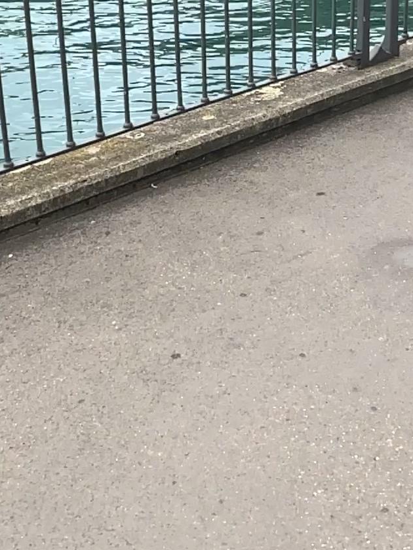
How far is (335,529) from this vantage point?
223 cm

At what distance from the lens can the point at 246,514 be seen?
2.27m

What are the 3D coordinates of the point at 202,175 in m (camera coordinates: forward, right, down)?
(3.86, -0.02, -0.36)

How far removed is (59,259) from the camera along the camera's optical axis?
3317mm

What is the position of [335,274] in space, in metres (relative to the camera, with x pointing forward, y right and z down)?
(3.16, 0.39, 0.00)

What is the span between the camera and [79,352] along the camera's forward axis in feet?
9.31

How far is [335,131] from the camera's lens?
421 centimetres

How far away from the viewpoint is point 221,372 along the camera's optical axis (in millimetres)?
2728

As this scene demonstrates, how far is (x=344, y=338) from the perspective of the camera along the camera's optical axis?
285 cm

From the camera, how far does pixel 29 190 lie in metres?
3.61

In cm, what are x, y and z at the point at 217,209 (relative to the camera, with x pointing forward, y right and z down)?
(358, 4, -22)

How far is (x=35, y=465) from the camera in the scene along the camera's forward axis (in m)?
2.44
